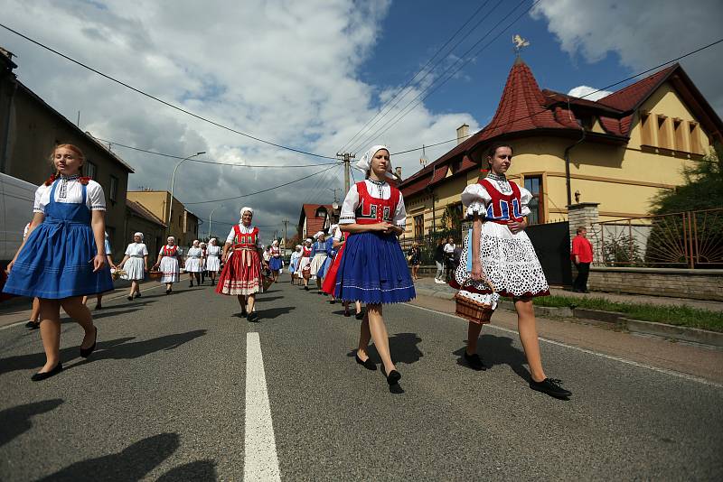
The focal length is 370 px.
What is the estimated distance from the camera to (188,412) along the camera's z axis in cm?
245

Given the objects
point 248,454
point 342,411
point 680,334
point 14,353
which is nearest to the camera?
point 248,454

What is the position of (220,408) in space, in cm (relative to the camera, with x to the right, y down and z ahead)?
(-94, 113, 252)

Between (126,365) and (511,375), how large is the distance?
11.8 feet

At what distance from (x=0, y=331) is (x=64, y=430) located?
16.2 ft

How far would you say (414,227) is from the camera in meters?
27.2

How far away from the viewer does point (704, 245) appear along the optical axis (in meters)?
9.04

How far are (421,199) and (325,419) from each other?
2464cm

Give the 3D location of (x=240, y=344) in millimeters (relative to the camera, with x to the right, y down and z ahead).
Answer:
(-1449, 1243, 4500)

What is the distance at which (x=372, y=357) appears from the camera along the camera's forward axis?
156 inches

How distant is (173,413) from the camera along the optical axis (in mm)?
2416

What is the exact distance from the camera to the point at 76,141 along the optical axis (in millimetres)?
19344

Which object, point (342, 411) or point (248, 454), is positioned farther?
point (342, 411)

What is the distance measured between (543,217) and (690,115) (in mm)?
12601

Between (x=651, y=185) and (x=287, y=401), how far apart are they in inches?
877

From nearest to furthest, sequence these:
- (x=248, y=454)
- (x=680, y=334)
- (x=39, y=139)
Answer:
1. (x=248, y=454)
2. (x=680, y=334)
3. (x=39, y=139)

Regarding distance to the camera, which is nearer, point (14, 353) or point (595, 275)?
point (14, 353)

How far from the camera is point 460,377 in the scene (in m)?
3.27

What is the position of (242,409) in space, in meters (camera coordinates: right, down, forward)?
(-0.79, 1.12, 2.48)

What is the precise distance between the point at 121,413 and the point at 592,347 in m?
4.83

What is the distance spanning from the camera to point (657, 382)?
3154mm

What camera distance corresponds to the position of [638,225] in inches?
410

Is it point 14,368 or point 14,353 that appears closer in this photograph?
point 14,368
